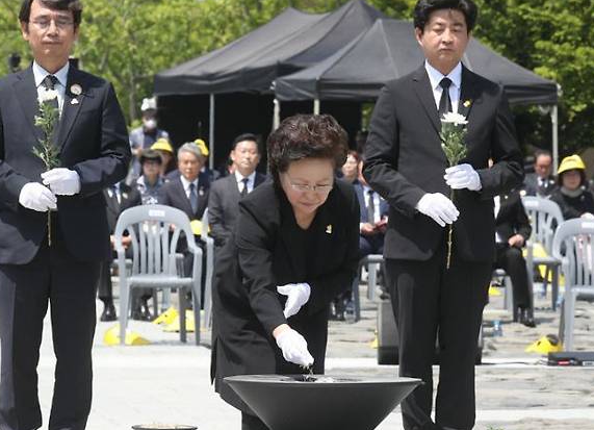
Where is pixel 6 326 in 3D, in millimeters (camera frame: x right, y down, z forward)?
(-1182, 453, 7424)

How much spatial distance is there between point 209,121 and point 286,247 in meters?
25.2

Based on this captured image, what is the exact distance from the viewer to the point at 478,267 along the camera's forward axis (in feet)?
25.8

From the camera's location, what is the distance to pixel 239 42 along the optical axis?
28.3m

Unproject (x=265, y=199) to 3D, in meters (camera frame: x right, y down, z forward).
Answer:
(-0.11, -0.06, 6.51)

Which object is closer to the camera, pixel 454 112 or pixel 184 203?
pixel 454 112

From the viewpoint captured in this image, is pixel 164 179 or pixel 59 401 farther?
pixel 164 179

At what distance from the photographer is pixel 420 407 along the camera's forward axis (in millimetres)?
7837

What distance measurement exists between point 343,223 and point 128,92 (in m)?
40.1

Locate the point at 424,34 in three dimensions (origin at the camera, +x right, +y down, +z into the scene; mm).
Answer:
(558, -785, 7964)

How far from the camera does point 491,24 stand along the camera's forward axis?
111 feet

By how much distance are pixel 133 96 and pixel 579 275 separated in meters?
32.0

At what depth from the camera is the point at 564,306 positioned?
13997mm

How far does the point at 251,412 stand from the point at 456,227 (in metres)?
1.65

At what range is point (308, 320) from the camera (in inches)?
260

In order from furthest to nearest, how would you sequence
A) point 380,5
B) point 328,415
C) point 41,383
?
1. point 380,5
2. point 41,383
3. point 328,415

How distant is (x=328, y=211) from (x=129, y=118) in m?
40.6

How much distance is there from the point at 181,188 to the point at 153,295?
3.37 ft

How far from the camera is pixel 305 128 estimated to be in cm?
638

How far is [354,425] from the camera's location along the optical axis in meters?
5.80

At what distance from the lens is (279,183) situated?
6.51 m

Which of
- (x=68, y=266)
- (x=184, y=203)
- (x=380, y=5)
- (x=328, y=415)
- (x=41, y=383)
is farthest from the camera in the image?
(x=380, y=5)

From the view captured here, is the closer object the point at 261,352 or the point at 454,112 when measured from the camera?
the point at 261,352
